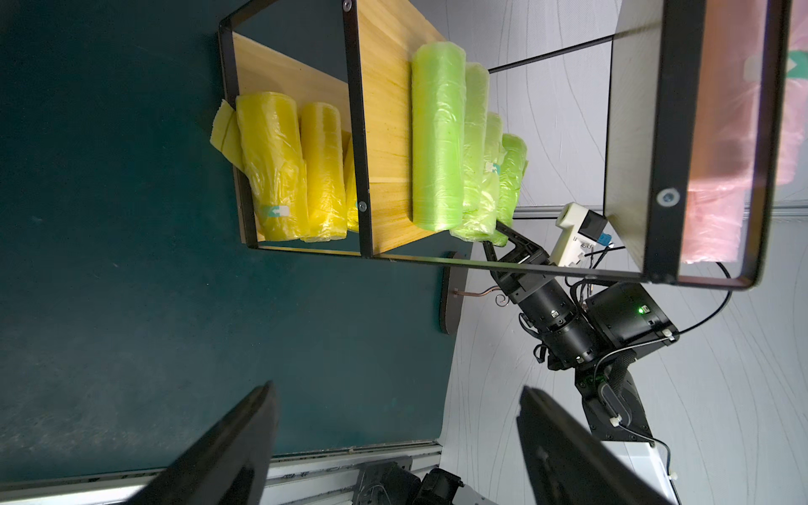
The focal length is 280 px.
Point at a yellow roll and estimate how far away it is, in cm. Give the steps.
Location: (265, 111)
Opposite edges: (243, 170), (303, 162)
Size in pixels = sqrt((303 - 243)^2 + (170 - 162)^2) = 61 px
True size ≈ 5.4 cm
Depth = focal length * true size / size in pixels = 280 * 5.4 / 61 = 24.8 cm
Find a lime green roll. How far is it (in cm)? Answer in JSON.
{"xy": [514, 163], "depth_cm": 37.2}
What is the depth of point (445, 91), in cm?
21.6
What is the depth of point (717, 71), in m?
0.117
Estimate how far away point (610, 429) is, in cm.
31.6
